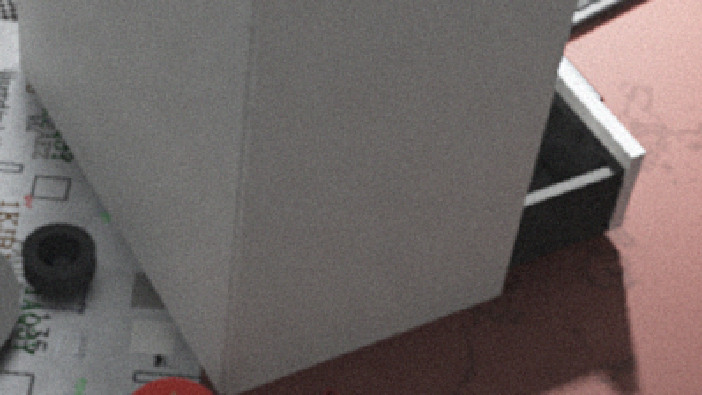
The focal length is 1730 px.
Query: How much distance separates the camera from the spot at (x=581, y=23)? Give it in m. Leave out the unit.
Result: 1.46
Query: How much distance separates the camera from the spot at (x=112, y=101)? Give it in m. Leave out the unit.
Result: 1.18
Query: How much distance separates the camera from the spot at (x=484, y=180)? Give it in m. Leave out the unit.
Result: 1.14
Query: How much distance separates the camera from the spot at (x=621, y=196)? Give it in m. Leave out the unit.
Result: 1.27
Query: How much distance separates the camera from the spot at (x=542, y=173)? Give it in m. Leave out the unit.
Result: 1.33
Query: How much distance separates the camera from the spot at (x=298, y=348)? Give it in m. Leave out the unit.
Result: 1.17
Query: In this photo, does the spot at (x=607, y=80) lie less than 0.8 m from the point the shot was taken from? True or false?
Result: false
